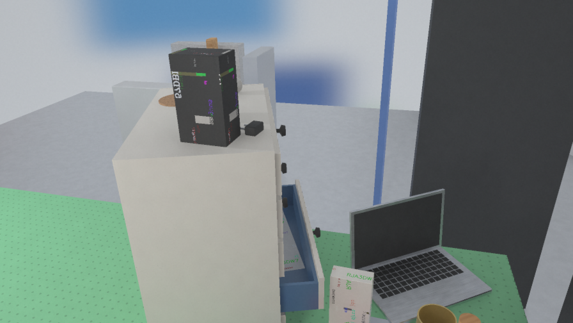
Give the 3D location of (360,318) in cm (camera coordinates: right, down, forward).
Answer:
(16.6, 35.2, 94.9)

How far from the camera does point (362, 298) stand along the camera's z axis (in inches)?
36.40

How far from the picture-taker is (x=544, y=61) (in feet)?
5.464

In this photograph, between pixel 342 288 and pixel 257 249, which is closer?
pixel 257 249

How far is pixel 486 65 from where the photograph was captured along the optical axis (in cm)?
172.7

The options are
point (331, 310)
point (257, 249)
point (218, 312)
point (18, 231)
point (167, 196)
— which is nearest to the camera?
point (167, 196)

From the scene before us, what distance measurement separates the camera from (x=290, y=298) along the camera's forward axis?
91.3 centimetres

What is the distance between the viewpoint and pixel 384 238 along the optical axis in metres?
1.184

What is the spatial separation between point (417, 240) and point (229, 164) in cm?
71.8

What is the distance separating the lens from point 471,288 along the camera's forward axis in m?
1.113

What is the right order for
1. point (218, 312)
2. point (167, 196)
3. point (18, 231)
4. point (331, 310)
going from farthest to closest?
point (18, 231) → point (331, 310) → point (218, 312) → point (167, 196)

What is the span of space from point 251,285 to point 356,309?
9.86 inches

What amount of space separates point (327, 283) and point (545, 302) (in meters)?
1.656

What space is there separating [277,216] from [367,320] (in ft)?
1.119

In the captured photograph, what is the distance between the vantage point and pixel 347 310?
951 millimetres

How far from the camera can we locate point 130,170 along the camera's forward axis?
74.2 centimetres

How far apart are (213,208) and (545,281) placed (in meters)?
2.273

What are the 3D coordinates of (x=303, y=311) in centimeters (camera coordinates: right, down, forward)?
(4.3, 37.9, 106.7)

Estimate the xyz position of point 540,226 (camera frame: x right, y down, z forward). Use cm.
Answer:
(117.3, 29.9, 194.8)

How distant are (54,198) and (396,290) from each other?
4.288ft

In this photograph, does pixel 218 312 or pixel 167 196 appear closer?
pixel 167 196

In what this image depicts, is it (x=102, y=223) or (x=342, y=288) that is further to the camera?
(x=102, y=223)

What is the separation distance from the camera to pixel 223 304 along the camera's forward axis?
889mm
